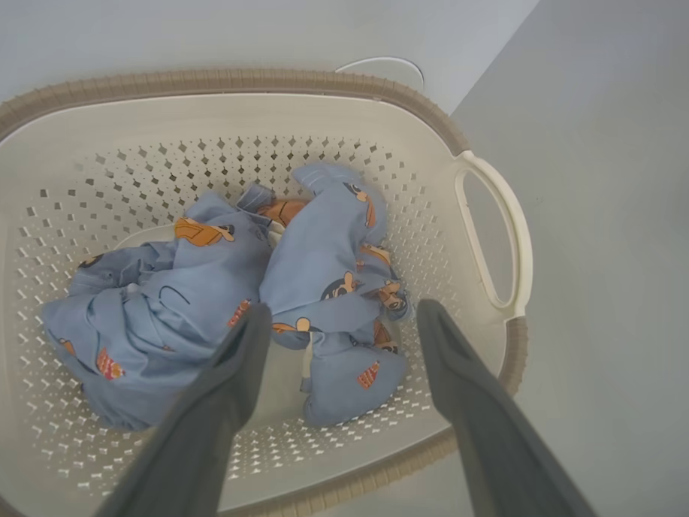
Q1. Depth estimate for point (548, 37), please.
A1. I'd estimate 45.7 cm.

Q2. Quick one: depth of point (461, 210)?
A2. Looks like 27.1 cm.

Q3. Compute the depth of point (531, 116) in camera coordinates.
A3. 41.7 cm, roughly.

Q4. How far does point (531, 116) sit from point (243, 243)?
A4. It's about 36.2 cm.

